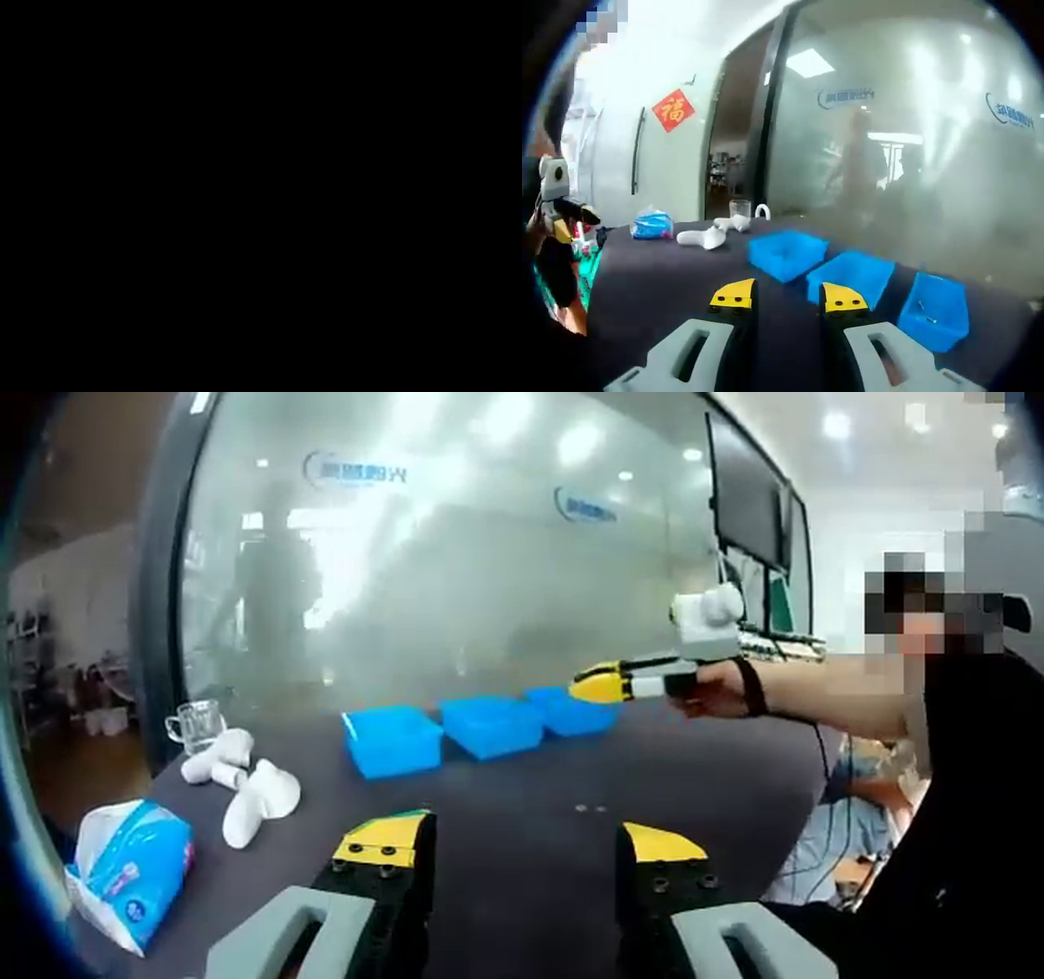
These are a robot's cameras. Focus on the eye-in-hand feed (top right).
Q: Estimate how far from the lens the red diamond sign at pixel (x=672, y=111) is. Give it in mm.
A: Approximately 1143 millimetres.
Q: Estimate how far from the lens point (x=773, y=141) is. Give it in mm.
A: Approximately 808 millimetres.
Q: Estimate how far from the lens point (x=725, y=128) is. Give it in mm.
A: Approximately 1327 millimetres.
